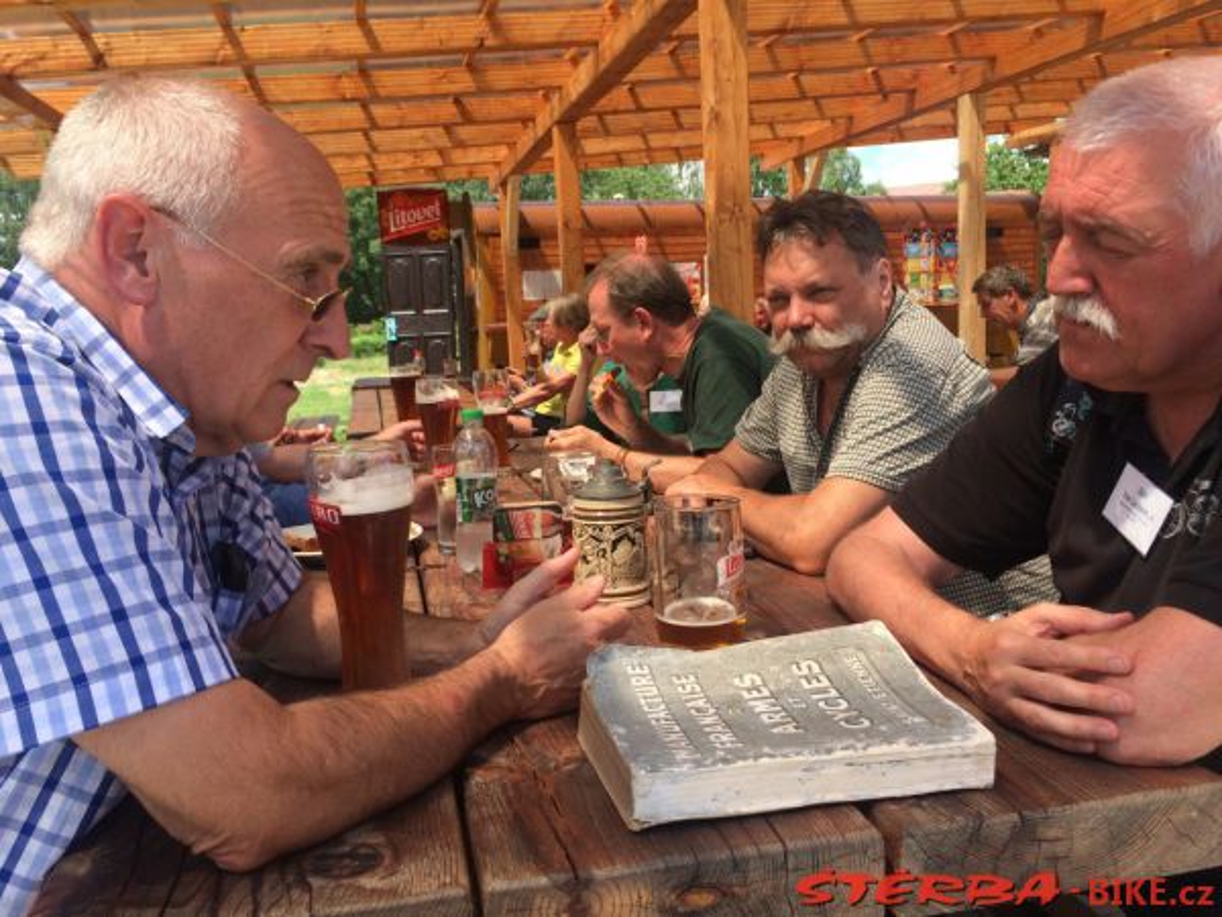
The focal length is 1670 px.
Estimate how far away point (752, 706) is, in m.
1.16
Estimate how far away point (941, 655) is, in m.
1.30
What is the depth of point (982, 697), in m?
1.24
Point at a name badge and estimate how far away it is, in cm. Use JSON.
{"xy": [1137, 508], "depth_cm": 138.9}
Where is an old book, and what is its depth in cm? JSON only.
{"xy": [774, 728], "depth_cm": 112.7}
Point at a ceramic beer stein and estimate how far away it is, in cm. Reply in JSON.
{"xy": [612, 534], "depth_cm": 149.4}
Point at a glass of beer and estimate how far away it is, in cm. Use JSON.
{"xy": [365, 551], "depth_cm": 125.9}
